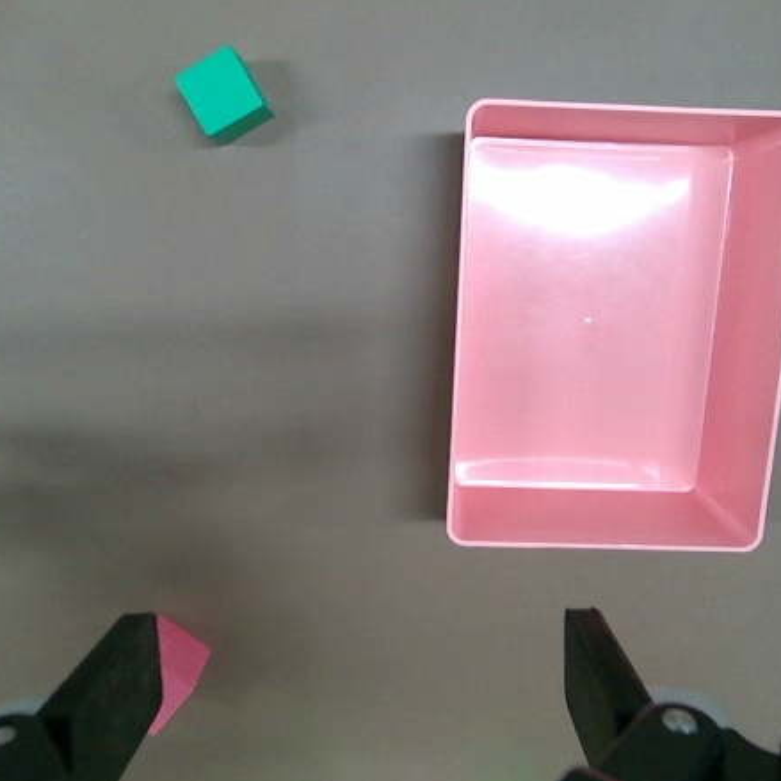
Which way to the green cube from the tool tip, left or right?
left
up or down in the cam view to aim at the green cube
up
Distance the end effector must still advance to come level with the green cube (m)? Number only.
0.363
